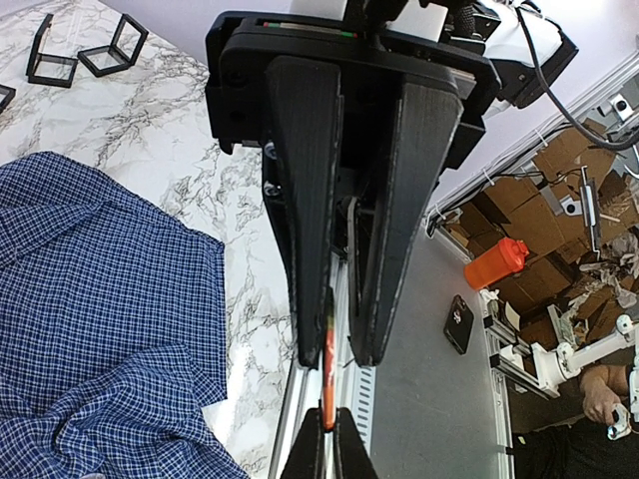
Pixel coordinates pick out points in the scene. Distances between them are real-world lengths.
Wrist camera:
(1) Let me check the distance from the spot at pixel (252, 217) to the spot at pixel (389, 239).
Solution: Approximately 15.7 in.
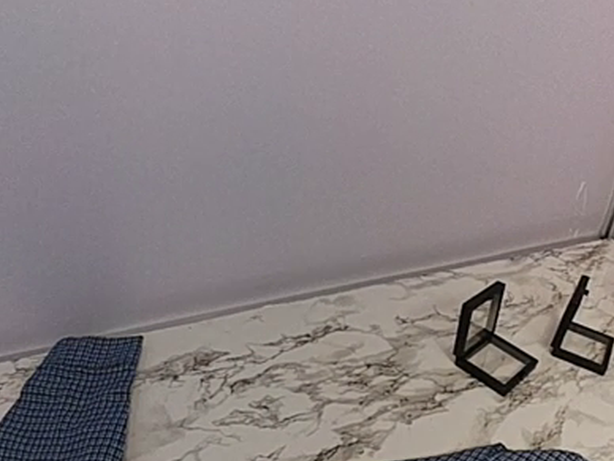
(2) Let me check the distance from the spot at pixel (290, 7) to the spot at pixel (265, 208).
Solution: Approximately 9.0 in.
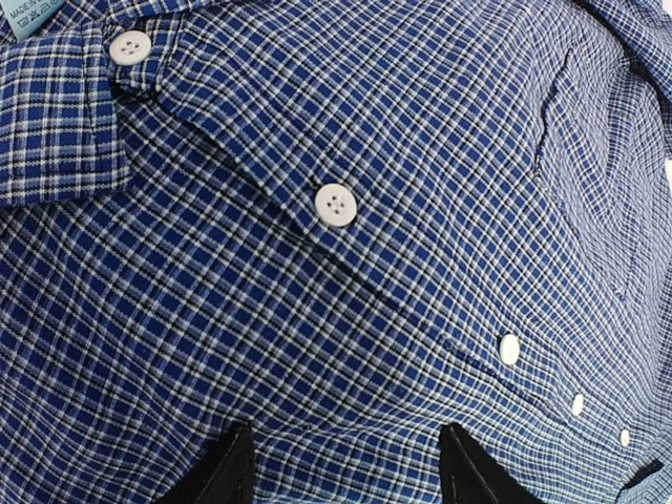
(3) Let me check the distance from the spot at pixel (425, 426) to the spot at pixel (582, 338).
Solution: Approximately 4.1 in.
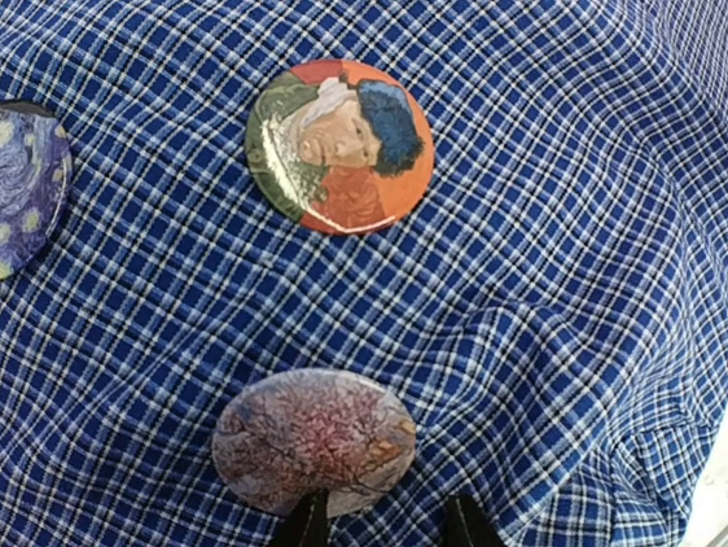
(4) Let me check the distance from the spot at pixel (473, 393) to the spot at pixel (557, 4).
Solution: Approximately 4.4 in.
